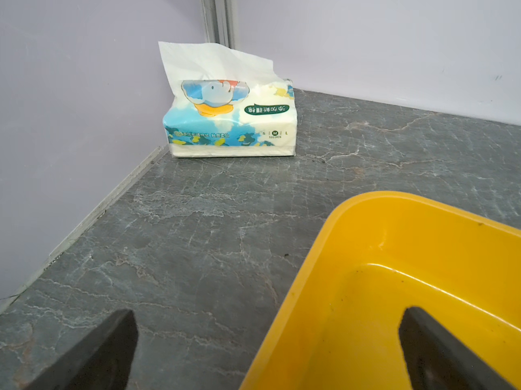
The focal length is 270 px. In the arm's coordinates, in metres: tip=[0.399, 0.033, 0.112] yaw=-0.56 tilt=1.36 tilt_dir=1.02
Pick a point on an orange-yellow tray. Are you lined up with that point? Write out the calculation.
Orange-yellow tray: at (415, 205)
Spot straight below the gripper: (261, 362)
Offset right in the picture: about 0.101 m
Offset up in the picture: about 0.082 m
Picture right, in the arm's axes = (cos(yaw), sin(yaw)) = (cos(-0.56), sin(-0.56)) = (0.847, -0.531)
Picture up, in the arm's axes = (-sin(yaw), cos(yaw)) = (0.531, 0.847)
Move = offset right * picture right + offset up * picture up = 0.101 * (0.847, -0.531) + 0.082 * (0.531, 0.847) = (0.129, 0.016) m
New position = tip + move = (0.399, 0.033) + (0.129, 0.016) = (0.528, 0.049) m
Length of the move = sqrt(0.129^2 + 0.016^2) = 0.130 m
Lined up (within 0.02 m)? 0.130 >= 0.02, so no
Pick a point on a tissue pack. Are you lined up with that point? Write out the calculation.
Tissue pack: at (230, 121)
Spot straight below the gripper: (261, 362)
Offset right in the picture: about -0.030 m
Offset up in the picture: about 0.204 m
Picture right, in the arm's axes = (cos(yaw), sin(yaw)) = (cos(-0.56), sin(-0.56)) = (0.847, -0.531)
Picture up, in the arm's axes = (-sin(yaw), cos(yaw)) = (0.531, 0.847)
Move = offset right * picture right + offset up * picture up = -0.030 * (0.847, -0.531) + 0.204 * (0.531, 0.847) = (0.083, 0.189) m
New position = tip + move = (0.399, 0.033) + (0.083, 0.189) = (0.482, 0.222) m
Length of the move = sqrt(0.083^2 + 0.189^2) = 0.206 m
Lined up (within 0.02 m)? 0.206 >= 0.02, so no
